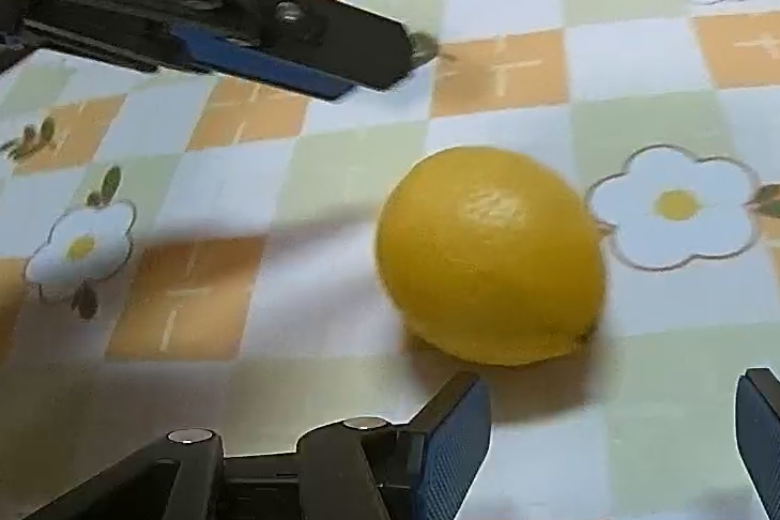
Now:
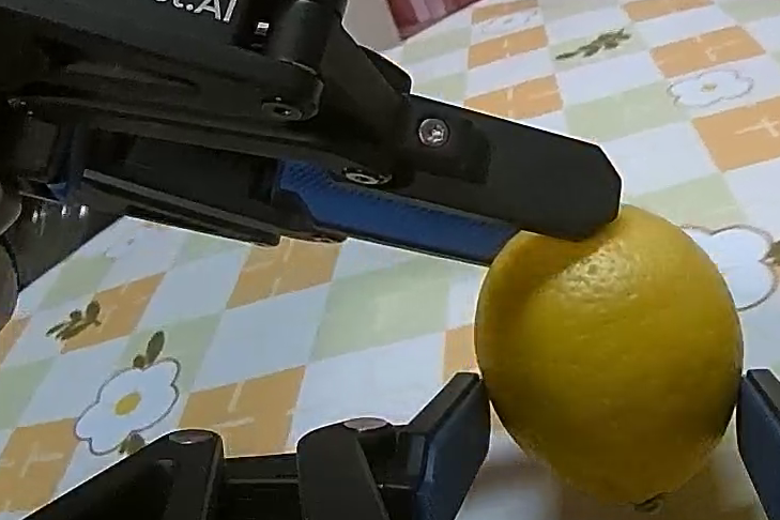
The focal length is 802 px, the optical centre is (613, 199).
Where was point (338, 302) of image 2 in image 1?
[305, 163]
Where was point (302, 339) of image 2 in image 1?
[264, 201]
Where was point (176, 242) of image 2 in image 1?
hidden
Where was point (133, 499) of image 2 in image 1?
on the gripper
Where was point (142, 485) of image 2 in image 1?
on the gripper
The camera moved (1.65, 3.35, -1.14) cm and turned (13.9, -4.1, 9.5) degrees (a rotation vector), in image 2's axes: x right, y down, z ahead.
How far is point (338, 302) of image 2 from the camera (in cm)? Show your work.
Match in image 1: (305, 163)
Lens distortion: too large to triangulate
Estimated depth ≈ 29.8 cm
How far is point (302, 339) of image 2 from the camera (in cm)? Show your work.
Match in image 1: (264, 201)
Lens distortion: too large to triangulate
Estimated depth ≈ 28.2 cm
